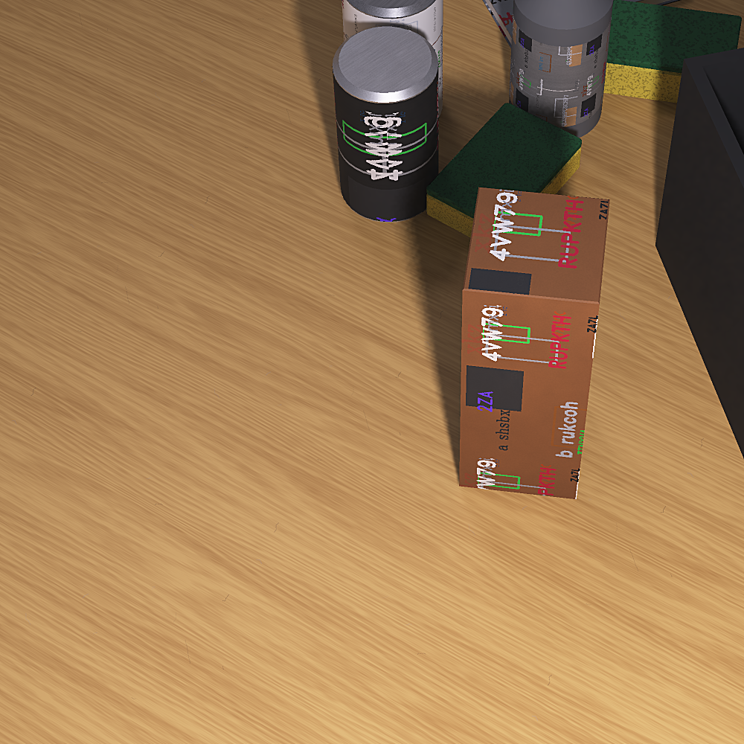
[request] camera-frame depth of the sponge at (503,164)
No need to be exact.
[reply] 1.19 m
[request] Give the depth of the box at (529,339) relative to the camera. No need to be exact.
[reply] 0.95 m
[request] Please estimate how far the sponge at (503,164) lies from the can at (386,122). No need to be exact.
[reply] 0.11 m
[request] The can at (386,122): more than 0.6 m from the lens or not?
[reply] yes
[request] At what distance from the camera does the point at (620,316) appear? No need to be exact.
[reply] 1.15 m
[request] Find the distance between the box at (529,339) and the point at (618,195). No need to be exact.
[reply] 0.29 m
